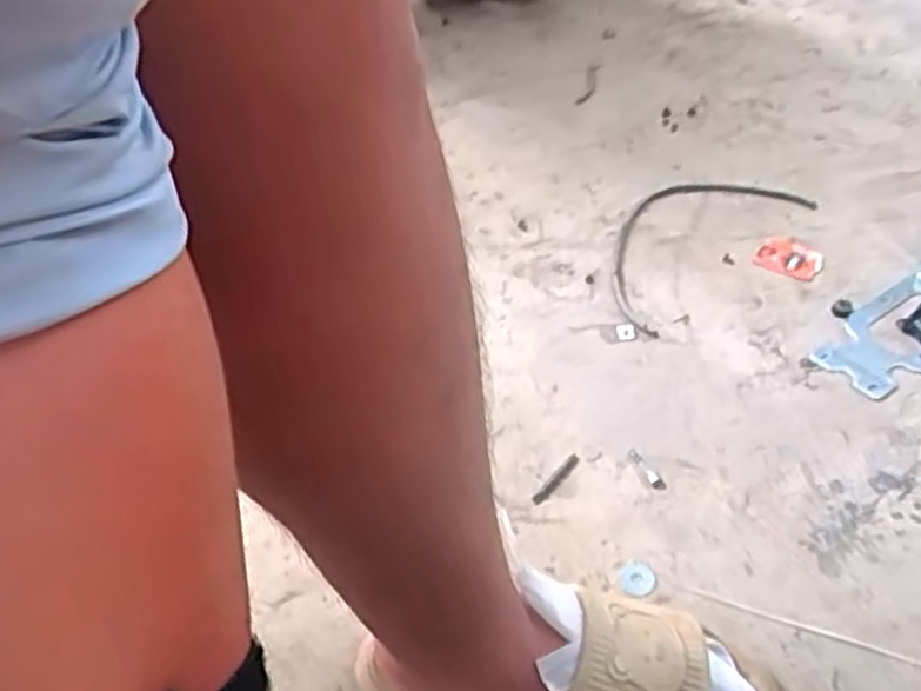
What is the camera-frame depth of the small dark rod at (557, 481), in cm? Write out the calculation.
Edge pixels: (576, 454), (532, 504)
Actual size across the view ≈ 5.8 cm
Size in the image = √((576 − 532)² + (504 − 454)²) = 67 px
Focal length ≈ 860 px
Distance from the camera = focal length × actual size ÷ size in the image = 860 × 5.8 ÷ 67 = 74.4 cm
